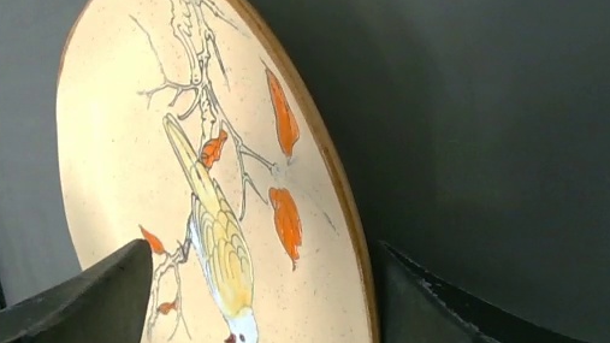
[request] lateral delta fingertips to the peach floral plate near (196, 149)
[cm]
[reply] 2.5 left
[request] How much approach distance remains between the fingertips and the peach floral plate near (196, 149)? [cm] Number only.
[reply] 5.0
